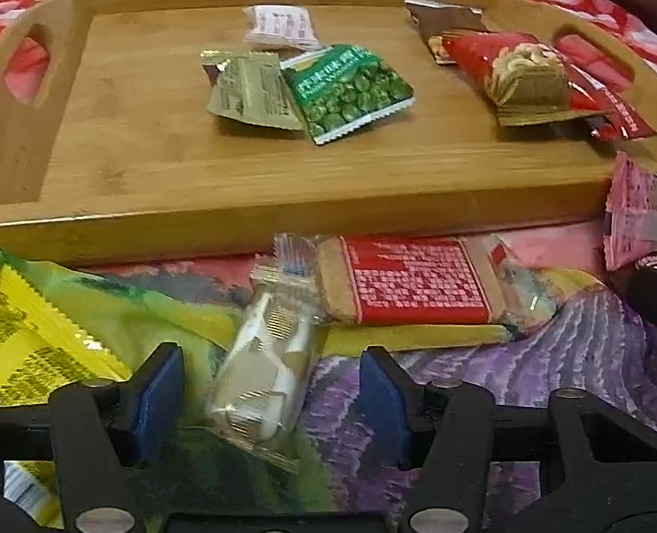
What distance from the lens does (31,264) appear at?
0.550ft

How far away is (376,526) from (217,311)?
0.119 meters

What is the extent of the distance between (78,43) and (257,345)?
23.9 cm

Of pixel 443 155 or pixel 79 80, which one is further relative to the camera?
pixel 79 80

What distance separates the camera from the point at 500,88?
0.832 ft

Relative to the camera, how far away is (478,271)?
0.195 metres

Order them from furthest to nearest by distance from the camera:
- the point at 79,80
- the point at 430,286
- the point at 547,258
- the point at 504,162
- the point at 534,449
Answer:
1. the point at 79,80
2. the point at 504,162
3. the point at 547,258
4. the point at 430,286
5. the point at 534,449

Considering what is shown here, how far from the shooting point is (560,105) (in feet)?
0.825

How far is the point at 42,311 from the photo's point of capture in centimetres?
15.8

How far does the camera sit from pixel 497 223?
21.5 cm

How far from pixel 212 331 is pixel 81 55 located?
0.701 ft

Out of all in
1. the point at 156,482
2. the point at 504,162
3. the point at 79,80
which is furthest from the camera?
the point at 79,80

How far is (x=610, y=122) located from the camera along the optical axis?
256 millimetres

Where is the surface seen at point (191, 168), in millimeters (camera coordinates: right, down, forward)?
(-54, -38, 218)

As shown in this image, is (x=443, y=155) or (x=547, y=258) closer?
(x=547, y=258)

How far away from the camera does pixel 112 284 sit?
163 millimetres

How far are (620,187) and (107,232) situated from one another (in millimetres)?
190

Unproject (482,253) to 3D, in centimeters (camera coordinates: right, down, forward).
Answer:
(5.7, -0.4, 20.4)

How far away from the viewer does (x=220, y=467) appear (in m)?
0.146

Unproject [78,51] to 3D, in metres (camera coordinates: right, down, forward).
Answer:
(-0.143, -0.123, 0.288)

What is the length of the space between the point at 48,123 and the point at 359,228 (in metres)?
0.146

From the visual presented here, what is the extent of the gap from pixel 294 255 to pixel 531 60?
0.159m

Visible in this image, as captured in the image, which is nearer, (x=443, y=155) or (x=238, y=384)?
(x=238, y=384)
